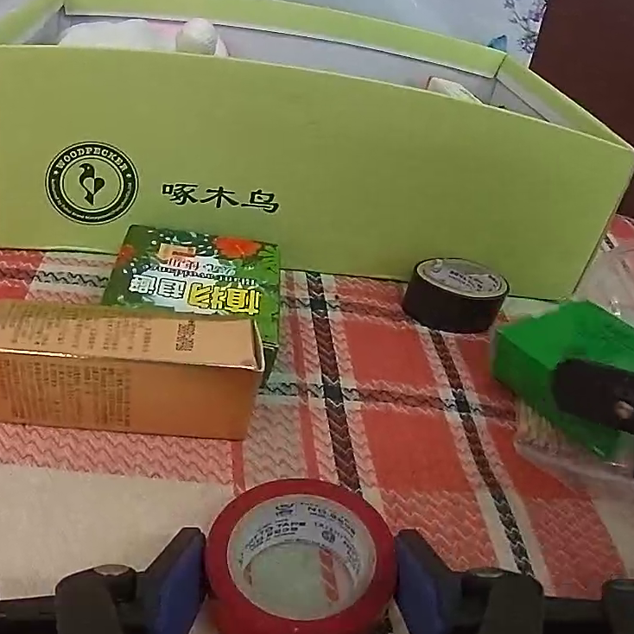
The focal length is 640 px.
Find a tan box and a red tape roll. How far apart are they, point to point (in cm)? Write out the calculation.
Tan box: pixel (53, 363), depth ≈ 16.8 cm
Red tape roll: pixel (298, 554), depth ≈ 15.8 cm
Gap across the image ≈ 8.3 cm
Depth gap = 16.8 − 15.8 = 1.0 cm
Straight-line distance = √(gap across the image² + depth gap²) = √(8.3² + 1.0²) = 8.4 cm
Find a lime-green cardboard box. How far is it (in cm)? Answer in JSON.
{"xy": [312, 141], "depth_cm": 22.8}
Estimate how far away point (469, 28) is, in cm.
35.0
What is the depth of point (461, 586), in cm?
11.0
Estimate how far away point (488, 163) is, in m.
0.242
